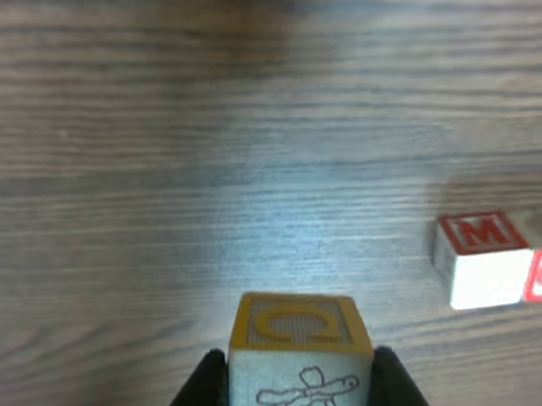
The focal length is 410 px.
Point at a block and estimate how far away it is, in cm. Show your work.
Location: (300, 348)
Opposite edges: (230, 373), (370, 373)
Size in the image = 370 - 230 = 140 px
Physical size: about 2.8 cm
Distance = focal length * physical size / size in the image = 410 * 2.8 / 140 = 8.2 cm
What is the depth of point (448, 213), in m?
0.192
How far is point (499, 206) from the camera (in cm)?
19.0
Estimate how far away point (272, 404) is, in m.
0.083
